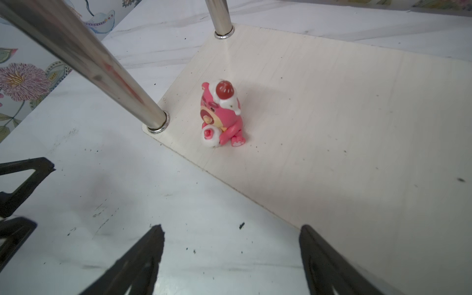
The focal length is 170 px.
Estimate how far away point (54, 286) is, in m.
0.216
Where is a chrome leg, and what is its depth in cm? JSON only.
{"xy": [45, 19], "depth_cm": 9.8}
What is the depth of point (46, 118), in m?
0.370
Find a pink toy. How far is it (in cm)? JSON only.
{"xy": [220, 107], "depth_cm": 12.7}
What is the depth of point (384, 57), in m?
0.169
